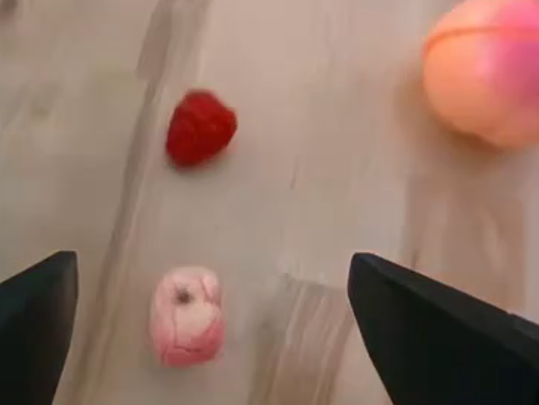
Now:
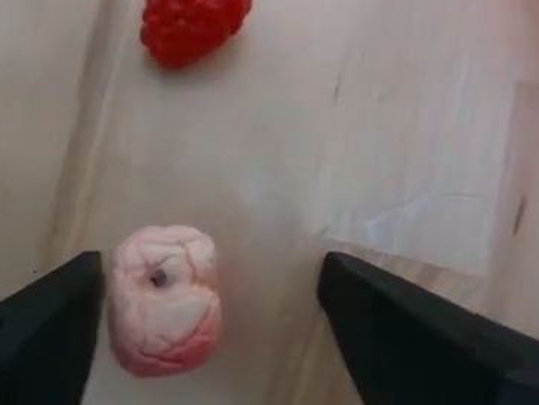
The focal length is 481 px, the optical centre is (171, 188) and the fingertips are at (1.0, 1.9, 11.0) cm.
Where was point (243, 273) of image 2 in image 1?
[232, 303]
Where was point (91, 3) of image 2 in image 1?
[130, 125]
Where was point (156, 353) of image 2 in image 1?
[183, 346]
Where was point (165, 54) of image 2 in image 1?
[183, 159]
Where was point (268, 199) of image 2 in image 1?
[250, 253]
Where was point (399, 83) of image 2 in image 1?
[332, 177]
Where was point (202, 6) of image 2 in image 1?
[207, 130]
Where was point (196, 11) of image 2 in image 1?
[204, 132]
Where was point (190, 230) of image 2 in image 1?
[204, 269]
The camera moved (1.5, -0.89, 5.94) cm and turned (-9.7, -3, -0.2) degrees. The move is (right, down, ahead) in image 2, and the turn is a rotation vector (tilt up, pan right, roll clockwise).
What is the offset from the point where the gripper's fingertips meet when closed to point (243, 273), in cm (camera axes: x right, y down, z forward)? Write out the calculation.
Match in image 1: (232, 303)
Lens distortion: small
Without the rotation = (232, 303) rotated by (9.7, 3, 0.2) degrees = (256, 220)
Parallax in y = 220 - 273 = -53 px
Pixels from centre = 220 - 188 = 32 px
Depth = (focal length * move down - pixels from centre * move ahead) / parallax = (481 * (-0.89) - 32 * 5.94) / (-53) = (-428.09 - 190.08) / (-53) = -618.17 / (-53) = 11.7 cm
Right of the camera = (x - centre x) * depth / focal length = (243 - 171) * 11.7 / 481 = 1.8 cm
Down from the camera = (y - centre y) * depth / focal length = (273 - 188) * 11.7 / 481 = 2.1 cm
From the fingertips = (right, down, depth) - fingertips = (1.8, 2.1, 11.7) - (1.0, 1.9, 11.0) = (0.8, 0.2, 0.7) cm
Between the fingers? maybe
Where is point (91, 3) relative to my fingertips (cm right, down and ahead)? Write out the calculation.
Match in image 1: (130, 125)
Lens distortion: small
Without the rotation = (130, 125) rotated by (9.7, 3, 0.2) degrees = (155, 40)
Parallax in x = 155 - 91 = 64 px
Pixels from centre = 155 - 171 = -16 px
Depth = (focal length * move right - pixels from centre * move ahead) / parallax = (481 * 1.5 - (-16) * 5.94) / 64 = (721.5 - (-95.04)) / 64 = 816.54 / 64 = 12.8 cm
Right of the camera = (x - centre x) * depth / focal length = (91 - 171) * 12.8 / 481 = -2.1 cm
Down from the camera = (y - centre y) * depth / focal length = (3 - 188) * 12.8 / 481 = -4.9 cm
From the fingertips = (right, down, depth) - fingertips = (-2.1, -4.9, 12.8) - (1.0, 1.9, 11.0) = (-3.1, -6.8, 1.8) cm
Between the fingers? no
